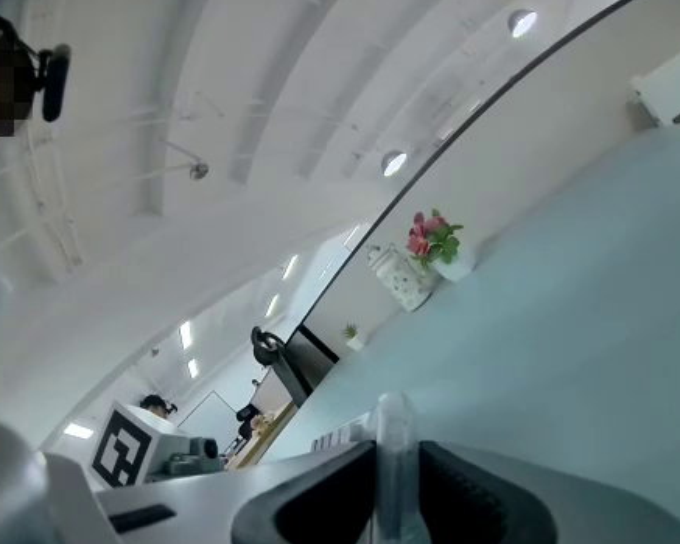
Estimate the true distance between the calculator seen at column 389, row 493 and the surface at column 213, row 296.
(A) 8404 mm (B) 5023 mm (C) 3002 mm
C
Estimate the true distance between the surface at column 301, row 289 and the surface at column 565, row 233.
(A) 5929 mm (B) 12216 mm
A
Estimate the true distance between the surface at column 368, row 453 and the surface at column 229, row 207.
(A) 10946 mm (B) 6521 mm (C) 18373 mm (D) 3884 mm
D
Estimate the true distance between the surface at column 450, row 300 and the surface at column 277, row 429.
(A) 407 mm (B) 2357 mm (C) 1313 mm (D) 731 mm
C
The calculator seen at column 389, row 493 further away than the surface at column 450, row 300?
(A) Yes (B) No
B
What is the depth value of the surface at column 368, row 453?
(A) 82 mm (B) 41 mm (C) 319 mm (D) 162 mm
A
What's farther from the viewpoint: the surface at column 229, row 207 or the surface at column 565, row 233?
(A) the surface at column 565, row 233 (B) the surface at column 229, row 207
B
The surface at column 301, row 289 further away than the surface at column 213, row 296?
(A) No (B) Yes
B
